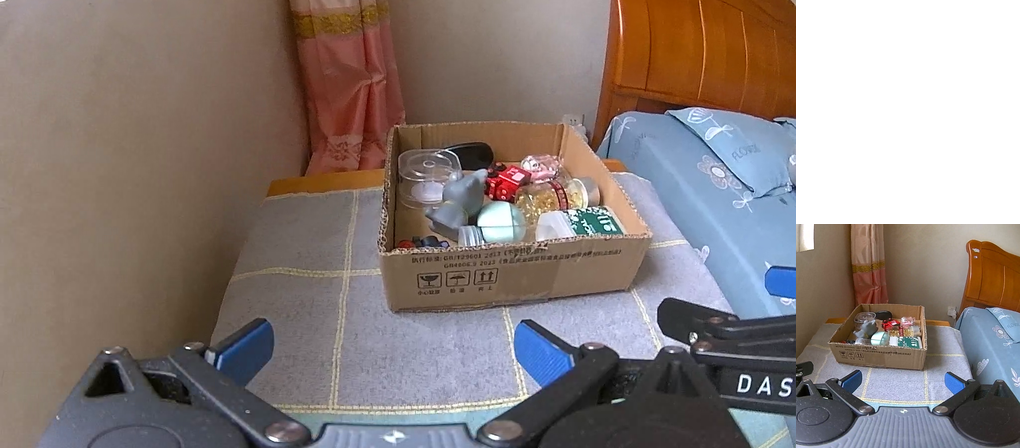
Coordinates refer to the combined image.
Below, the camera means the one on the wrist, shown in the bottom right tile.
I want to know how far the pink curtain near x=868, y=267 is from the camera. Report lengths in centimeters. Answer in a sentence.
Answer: Looking through the camera, the pink curtain near x=868, y=267 is about 70.9 centimeters away.
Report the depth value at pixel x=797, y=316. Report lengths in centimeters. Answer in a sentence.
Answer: Pixel x=797, y=316 sits 36.6 centimeters from the camera.
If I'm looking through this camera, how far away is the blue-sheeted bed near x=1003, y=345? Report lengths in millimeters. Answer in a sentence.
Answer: The camera sees the blue-sheeted bed near x=1003, y=345 at a depth of 609 millimeters.
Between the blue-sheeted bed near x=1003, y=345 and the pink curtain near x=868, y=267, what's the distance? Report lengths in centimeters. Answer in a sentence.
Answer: A string stretched from the blue-sheeted bed near x=1003, y=345 to the pink curtain near x=868, y=267 would measure 95.3 centimeters.
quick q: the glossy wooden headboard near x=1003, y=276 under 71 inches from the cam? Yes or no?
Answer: Yes.
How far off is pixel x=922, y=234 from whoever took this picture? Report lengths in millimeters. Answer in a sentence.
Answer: Seen from the camera, pixel x=922, y=234 lies at a depth of 823 millimeters.
